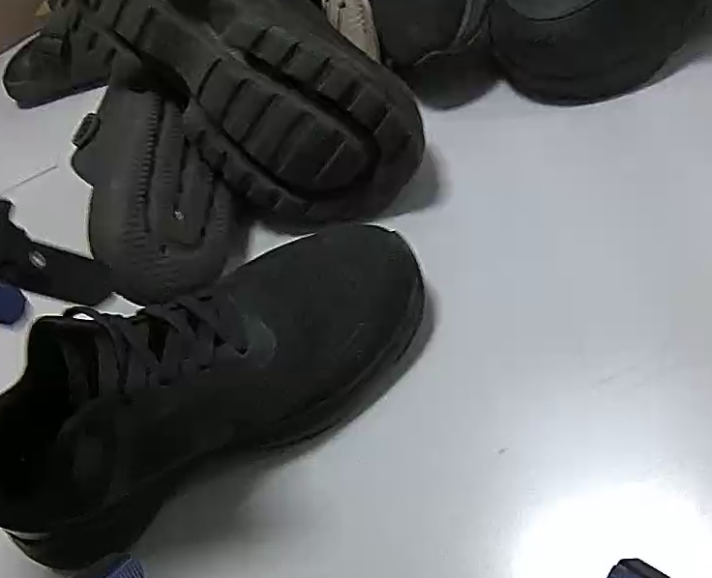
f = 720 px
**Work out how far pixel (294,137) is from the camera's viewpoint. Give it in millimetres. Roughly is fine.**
402 millimeters

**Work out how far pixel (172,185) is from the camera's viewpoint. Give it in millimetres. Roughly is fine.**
421 millimeters

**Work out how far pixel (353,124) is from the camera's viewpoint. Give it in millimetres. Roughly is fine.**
398 millimeters

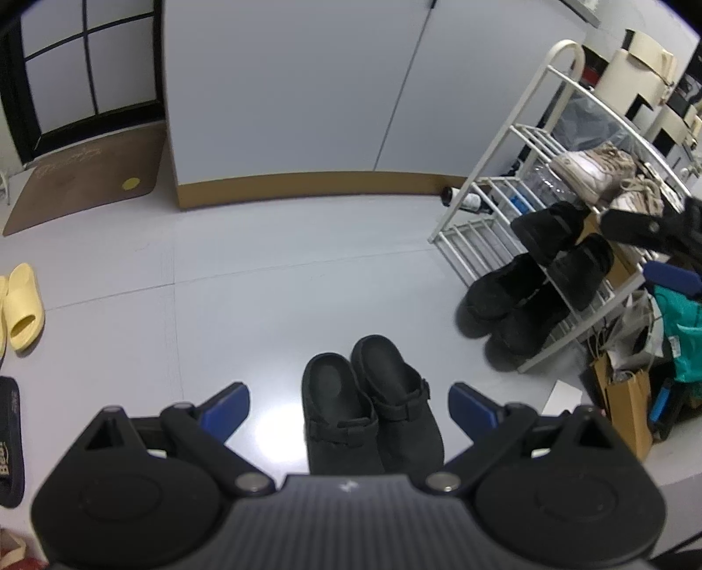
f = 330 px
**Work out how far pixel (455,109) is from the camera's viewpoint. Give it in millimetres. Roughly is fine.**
662 millimeters

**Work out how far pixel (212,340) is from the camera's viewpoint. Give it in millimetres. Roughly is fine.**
569 millimeters

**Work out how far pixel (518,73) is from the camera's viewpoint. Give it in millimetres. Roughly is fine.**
574 millimeters

